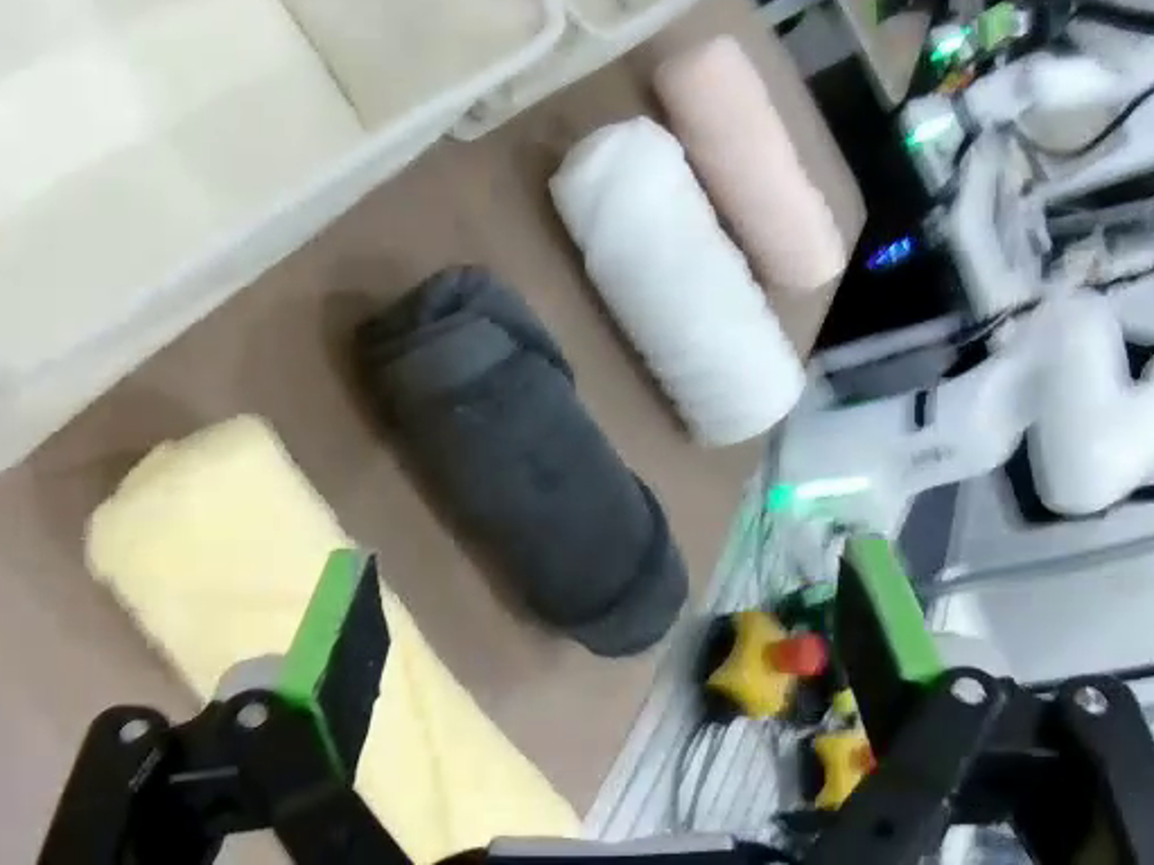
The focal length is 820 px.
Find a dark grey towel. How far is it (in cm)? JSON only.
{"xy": [486, 414], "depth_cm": 33.9}
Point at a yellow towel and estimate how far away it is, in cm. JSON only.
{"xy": [215, 538], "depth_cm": 22.5}
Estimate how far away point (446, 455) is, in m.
0.34
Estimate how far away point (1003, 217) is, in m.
2.34
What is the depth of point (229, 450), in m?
0.24
